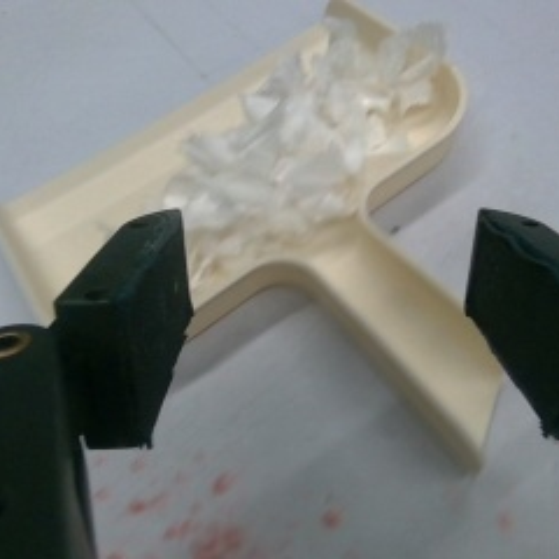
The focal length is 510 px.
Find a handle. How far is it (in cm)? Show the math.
Position in the image: (411, 327)
Endpoints: (329, 234), (490, 418)
Size in the image = √((490 - 329)² + (418 - 234)²) = 244 px
Real size ≈ 7.9 cm
Depth = focal length × real size / size in the image = 510 × 7.9 / 244 = 16.5 cm
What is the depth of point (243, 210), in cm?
16.4
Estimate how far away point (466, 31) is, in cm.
23.0
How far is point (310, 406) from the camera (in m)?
0.153
